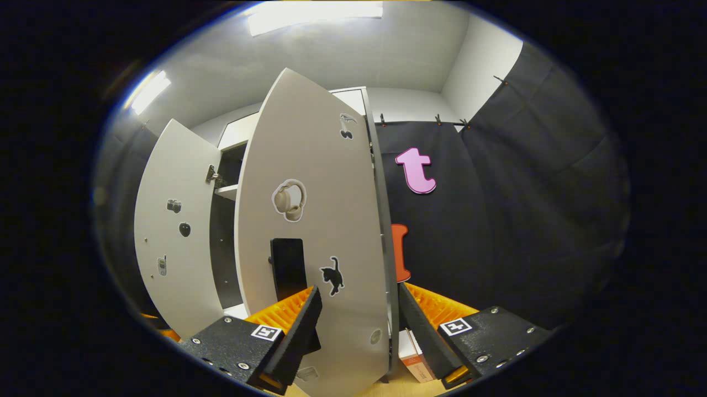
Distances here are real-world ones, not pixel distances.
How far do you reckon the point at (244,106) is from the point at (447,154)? 250.4 cm
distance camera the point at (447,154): 82.8 cm
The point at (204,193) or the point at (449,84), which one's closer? the point at (204,193)
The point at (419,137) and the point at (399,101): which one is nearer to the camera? the point at (419,137)
